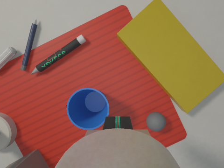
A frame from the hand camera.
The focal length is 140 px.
<question>Estimate how far from the lens the ball @ (156,121) is.
(A) 29.7 cm (B) 59.5 cm</question>
<answer>(A) 29.7 cm</answer>
<question>Need to know how much deeper the cup @ (87,108) is than the box @ (171,55).
(A) 6.7 cm (B) 4.5 cm</question>
<answer>(B) 4.5 cm</answer>
<question>What's the distance between the ball @ (156,121) and the pen @ (29,45)?
(A) 32.7 cm (B) 16.5 cm</question>
<answer>(A) 32.7 cm</answer>
